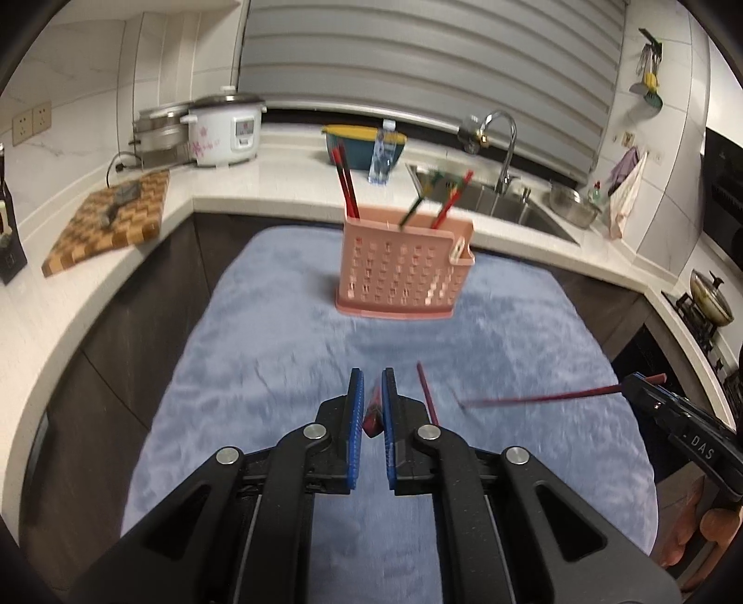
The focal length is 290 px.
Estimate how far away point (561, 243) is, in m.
0.702
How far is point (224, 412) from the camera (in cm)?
25.9
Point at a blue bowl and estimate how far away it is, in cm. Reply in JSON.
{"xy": [360, 146], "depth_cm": 72.8}
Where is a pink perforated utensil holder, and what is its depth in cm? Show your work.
Location: (402, 268)
Edges: (341, 258), (468, 272)
Size in the image = √((468 - 341)² + (272 - 258)²) = 128 px
Actual size ≈ 17.6 cm
Depth = focal length × actual size / size in the image = 290 × 17.6 / 128 = 39.9 cm
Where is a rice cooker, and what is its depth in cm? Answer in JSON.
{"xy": [225, 130], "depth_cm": 62.5}
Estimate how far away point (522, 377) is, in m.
0.352
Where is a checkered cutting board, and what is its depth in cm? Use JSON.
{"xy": [141, 219], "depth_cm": 38.6}
